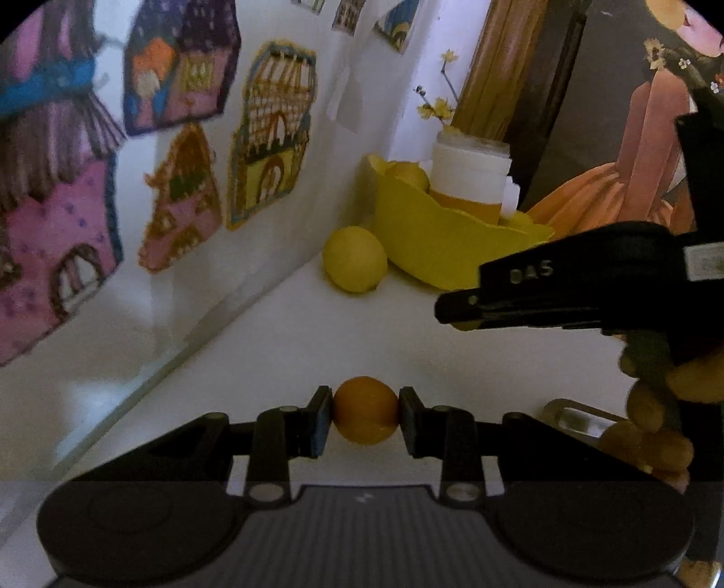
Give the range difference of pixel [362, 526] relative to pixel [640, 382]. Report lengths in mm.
-61

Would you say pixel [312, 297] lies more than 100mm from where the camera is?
Yes

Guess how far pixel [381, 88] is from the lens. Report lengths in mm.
283

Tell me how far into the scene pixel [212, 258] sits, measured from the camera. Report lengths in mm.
158

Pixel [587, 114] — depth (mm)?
461

